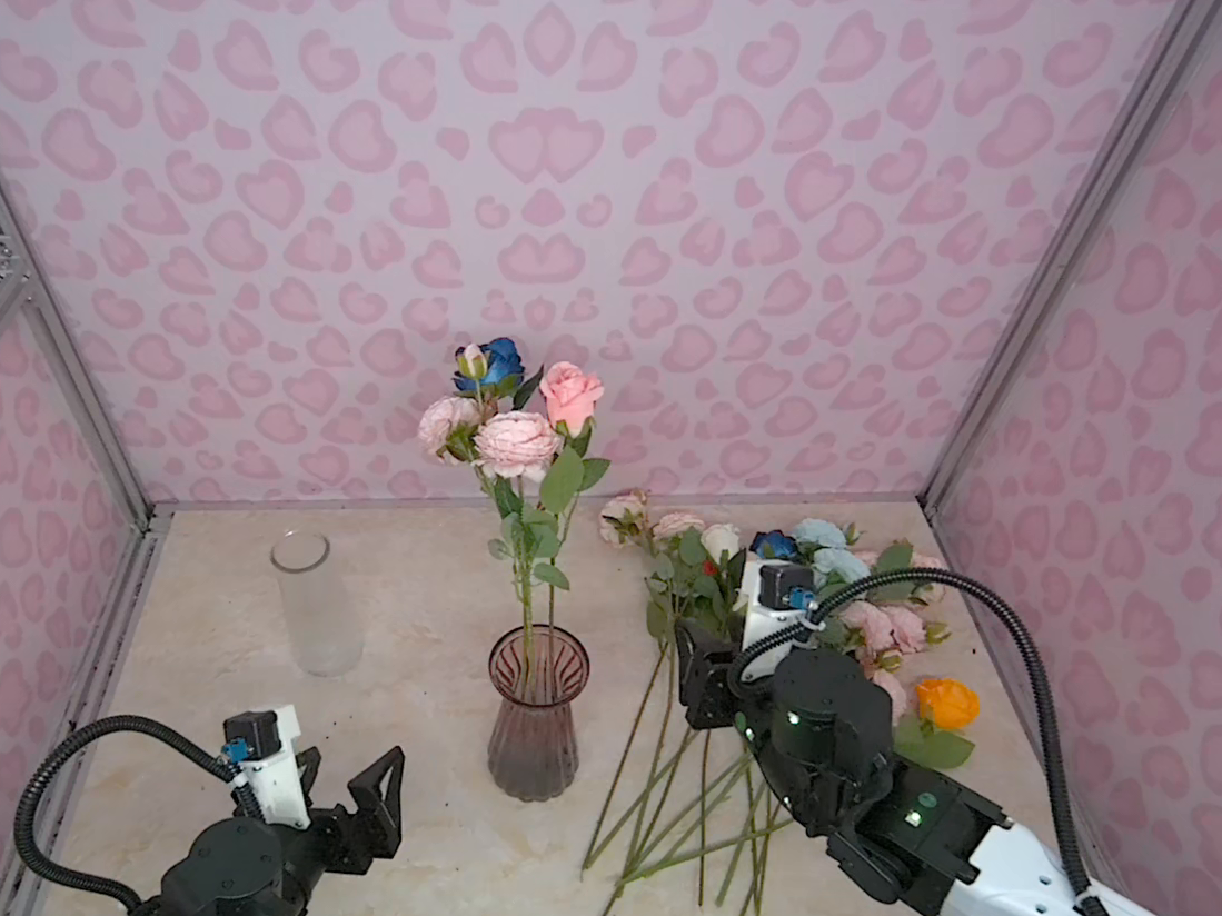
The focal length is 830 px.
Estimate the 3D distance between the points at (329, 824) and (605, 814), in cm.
40.6
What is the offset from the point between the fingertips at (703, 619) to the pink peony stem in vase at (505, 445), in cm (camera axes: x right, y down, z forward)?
-17.6, -15.2, -1.8
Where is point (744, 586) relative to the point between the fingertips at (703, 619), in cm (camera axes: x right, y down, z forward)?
0.7, -3.1, -9.6
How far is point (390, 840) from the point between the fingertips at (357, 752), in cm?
10.2
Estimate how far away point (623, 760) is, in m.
0.964
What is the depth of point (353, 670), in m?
1.051
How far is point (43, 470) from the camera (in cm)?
103.8
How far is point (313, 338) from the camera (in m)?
1.059
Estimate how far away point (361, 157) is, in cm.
89.6
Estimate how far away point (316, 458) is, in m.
1.206
